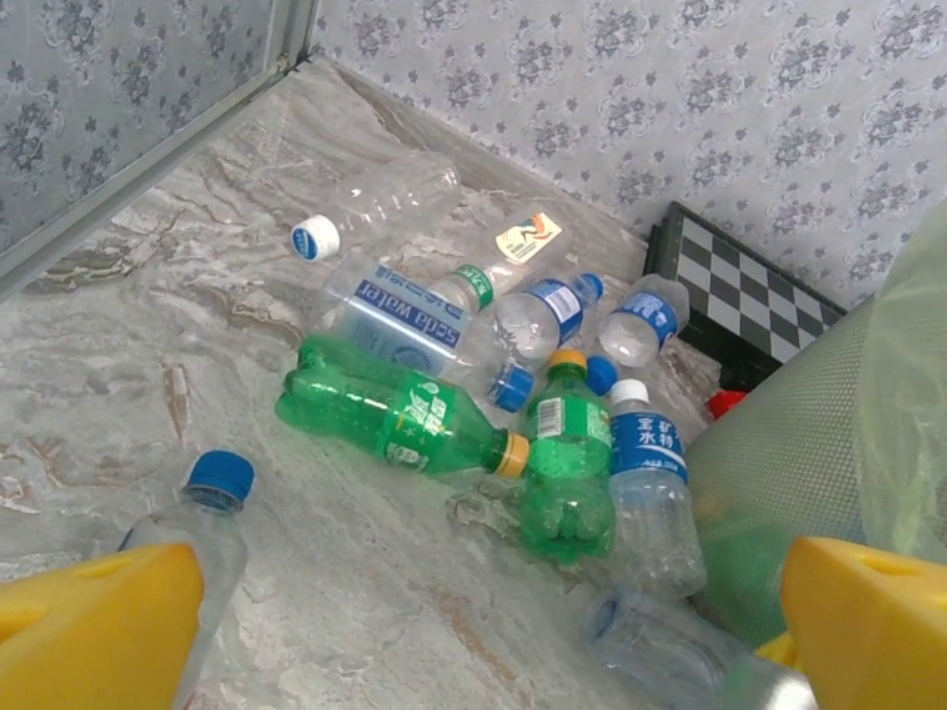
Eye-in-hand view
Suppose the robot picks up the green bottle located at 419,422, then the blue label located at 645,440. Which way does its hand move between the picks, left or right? right
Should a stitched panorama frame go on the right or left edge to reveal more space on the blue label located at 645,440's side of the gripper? right
